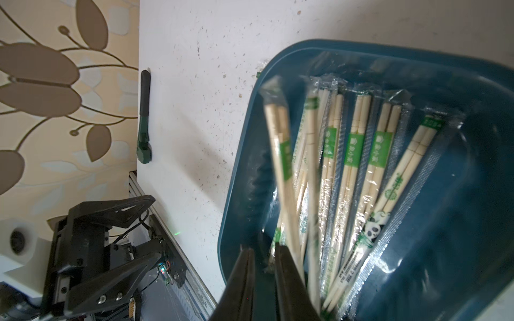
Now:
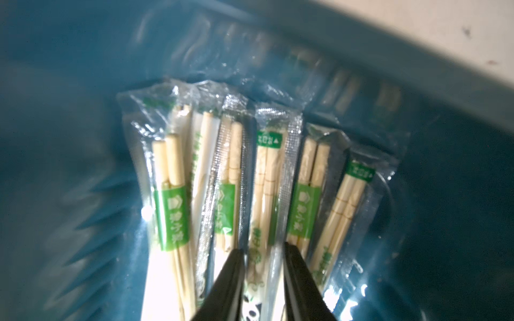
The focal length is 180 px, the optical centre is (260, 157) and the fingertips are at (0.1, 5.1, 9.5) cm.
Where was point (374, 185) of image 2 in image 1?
[444, 132]
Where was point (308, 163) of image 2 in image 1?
[384, 118]
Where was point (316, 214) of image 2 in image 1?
[390, 150]
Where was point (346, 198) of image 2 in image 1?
[419, 140]
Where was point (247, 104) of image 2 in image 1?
[347, 83]
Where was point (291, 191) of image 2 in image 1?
[371, 136]
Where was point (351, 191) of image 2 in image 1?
[423, 136]
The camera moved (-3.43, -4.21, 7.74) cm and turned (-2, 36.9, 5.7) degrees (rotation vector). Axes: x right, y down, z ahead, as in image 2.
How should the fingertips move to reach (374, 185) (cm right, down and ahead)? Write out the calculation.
In image 1: (444, 132)
Lens distortion: small
Corrected for the turn = (444, 132) rotated by (2, -36.9, -5.7) degrees = (286, 125)
Parallax in x = 286 − 374 = -88 px
Pixels from centre = 286 − 260 = 26 px
Depth = (focal length × move right − pixels from centre × move ahead) ÷ parallax = (180 × (-3.43) − 26 × 7.74) ÷ (-88) = (-617.4 − 201.24) ÷ (-88) = -818.64 ÷ (-88) = 9.3 cm
Right of the camera = (x − centre x) × depth ÷ focal length = (374 − 260) × 9.3 ÷ 180 = 5.9 cm
Down from the camera = (y − centre y) × depth ÷ focal length = (185 − 157) × 9.3 ÷ 180 = 1.4 cm
From the fingertips = (right, down, depth) − fingertips = (5.9, 1.4, 9.3) − (0.1, 5.1, 9.5) = (5.8, -3.7, -0.2) cm
Between the fingers? no
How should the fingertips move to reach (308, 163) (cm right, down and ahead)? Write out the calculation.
In image 1: (384, 118)
Lens distortion: small
Corrected for the turn = (384, 118) rotated by (2, -36.9, -5.7) degrees = (249, 114)
Parallax in x = 249 − 308 = -59 px
Pixels from centre = 249 − 260 = -11 px
Depth = (focal length × move right − pixels from centre × move ahead) ÷ parallax = (180 × (-3.43) − (-11) × 7.74) ÷ (-59) = (-617.4 − (-85.14)) ÷ (-59) = -532.26 ÷ (-59) = 9.0 cm
Right of the camera = (x − centre x) × depth ÷ focal length = (308 − 260) × 9.0 ÷ 180 = 2.4 cm
Down from the camera = (y − centre y) × depth ÷ focal length = (163 − 157) × 9.0 ÷ 180 = 0.3 cm
From the fingertips = (right, down, depth) − fingertips = (2.4, 0.3, 9.0) − (0.1, 5.1, 9.5) = (2.3, -4.8, -0.5) cm
Between the fingers? no
